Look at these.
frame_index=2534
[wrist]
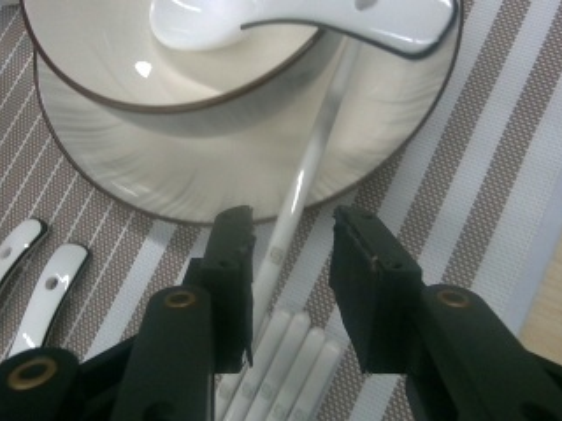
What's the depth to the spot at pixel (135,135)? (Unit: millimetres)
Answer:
175
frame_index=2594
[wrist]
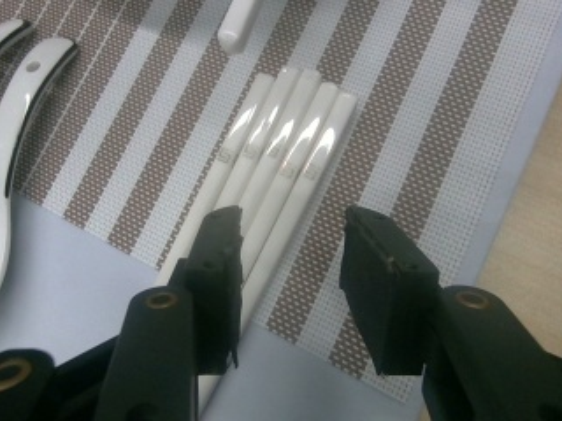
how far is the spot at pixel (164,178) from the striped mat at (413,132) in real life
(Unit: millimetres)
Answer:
93
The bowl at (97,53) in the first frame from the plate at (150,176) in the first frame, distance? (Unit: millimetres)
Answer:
52
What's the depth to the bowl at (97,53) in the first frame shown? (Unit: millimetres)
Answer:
141
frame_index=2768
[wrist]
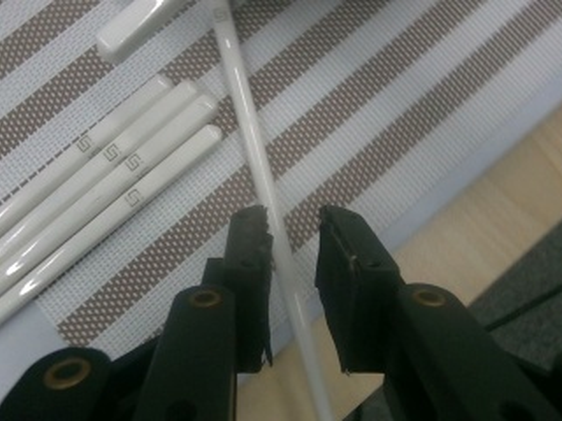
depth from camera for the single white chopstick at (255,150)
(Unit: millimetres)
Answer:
132
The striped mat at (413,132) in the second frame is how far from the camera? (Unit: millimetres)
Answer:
137
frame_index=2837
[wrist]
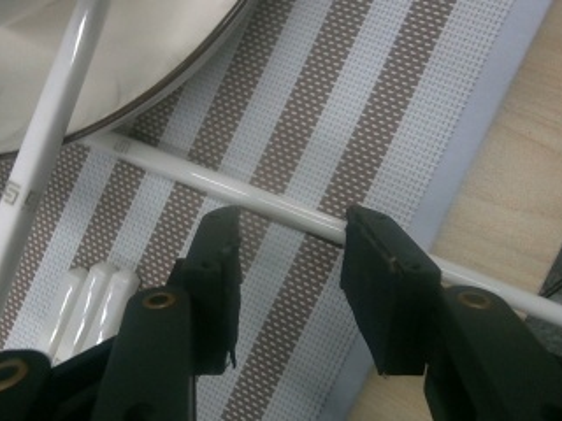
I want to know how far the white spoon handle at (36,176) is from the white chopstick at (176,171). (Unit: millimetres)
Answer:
44
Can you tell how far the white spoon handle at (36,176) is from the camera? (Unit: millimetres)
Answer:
87
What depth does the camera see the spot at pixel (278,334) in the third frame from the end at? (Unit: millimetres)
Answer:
128
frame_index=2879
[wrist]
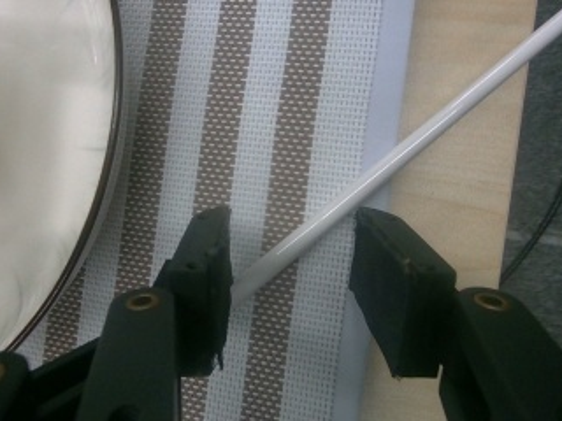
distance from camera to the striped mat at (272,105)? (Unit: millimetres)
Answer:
116
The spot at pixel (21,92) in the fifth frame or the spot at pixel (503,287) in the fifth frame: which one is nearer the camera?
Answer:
spot at pixel (21,92) in the fifth frame
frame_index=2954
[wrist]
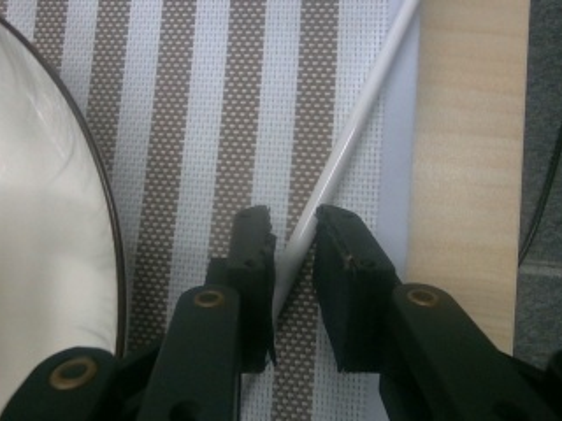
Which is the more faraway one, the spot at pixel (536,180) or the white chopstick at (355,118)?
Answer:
spot at pixel (536,180)
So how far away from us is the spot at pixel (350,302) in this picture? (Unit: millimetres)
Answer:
73
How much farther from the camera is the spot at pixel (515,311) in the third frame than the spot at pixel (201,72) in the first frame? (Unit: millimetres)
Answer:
628
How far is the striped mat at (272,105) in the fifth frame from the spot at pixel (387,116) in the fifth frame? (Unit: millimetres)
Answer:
34
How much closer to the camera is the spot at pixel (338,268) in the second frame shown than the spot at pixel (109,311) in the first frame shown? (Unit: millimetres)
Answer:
41
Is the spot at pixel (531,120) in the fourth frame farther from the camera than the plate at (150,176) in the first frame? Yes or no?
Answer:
no
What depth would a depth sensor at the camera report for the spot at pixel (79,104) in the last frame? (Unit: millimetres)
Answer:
122
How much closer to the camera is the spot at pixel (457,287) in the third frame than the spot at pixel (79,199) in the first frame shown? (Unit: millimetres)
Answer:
28
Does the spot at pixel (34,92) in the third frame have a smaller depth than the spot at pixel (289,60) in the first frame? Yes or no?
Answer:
no
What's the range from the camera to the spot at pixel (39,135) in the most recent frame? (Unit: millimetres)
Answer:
110
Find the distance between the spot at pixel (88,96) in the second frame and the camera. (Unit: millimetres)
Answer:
155
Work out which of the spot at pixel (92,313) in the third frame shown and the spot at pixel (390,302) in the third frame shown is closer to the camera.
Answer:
spot at pixel (390,302) in the third frame shown
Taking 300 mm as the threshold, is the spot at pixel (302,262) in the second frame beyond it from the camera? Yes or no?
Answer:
no
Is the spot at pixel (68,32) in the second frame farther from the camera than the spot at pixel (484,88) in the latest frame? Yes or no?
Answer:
yes
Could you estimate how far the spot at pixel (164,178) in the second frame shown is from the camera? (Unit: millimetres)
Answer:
144
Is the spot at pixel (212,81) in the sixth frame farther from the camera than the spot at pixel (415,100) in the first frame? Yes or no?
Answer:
no
